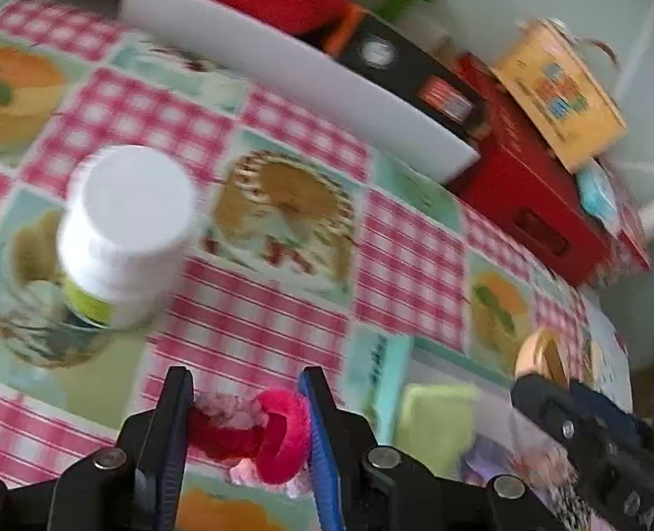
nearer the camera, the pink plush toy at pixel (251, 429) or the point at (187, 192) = The pink plush toy at pixel (251, 429)
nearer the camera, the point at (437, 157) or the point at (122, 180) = The point at (122, 180)
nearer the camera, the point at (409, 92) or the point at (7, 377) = The point at (7, 377)
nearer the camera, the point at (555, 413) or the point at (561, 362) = The point at (555, 413)
